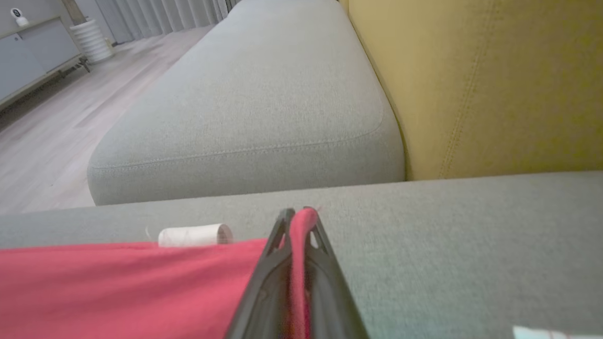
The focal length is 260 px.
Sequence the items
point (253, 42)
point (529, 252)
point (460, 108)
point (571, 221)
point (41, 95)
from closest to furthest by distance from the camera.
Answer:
point (529, 252) < point (571, 221) < point (460, 108) < point (253, 42) < point (41, 95)

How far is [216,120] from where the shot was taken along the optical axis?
1.405ft

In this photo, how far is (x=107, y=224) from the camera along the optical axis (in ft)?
0.857

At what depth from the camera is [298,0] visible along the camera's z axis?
1187mm

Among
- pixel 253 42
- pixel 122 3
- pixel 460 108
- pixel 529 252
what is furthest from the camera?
pixel 122 3

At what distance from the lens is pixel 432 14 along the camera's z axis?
30.7 centimetres

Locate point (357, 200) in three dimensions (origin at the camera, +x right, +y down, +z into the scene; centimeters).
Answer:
(5.3, 3.0, 24.2)

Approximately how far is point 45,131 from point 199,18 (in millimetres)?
2285

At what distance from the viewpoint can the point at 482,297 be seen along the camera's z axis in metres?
0.146

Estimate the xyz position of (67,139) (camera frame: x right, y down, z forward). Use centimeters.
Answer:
(-127.3, -16.7, 136.3)

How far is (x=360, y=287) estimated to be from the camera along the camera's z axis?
0.160 metres

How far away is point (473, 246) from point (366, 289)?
0.279 feet

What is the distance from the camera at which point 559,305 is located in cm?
13.6

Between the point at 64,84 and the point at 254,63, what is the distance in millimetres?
2764

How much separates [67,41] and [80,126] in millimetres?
1442

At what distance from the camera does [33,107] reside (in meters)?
1.966

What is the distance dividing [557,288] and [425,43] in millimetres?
289

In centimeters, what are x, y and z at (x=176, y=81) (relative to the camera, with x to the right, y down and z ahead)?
(-27.9, -19.4, 58.5)

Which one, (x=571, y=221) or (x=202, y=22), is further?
(x=202, y=22)

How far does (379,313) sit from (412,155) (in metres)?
0.304

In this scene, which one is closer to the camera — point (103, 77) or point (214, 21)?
point (103, 77)

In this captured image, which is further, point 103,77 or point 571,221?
point 103,77

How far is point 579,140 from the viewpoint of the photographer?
0.930ft
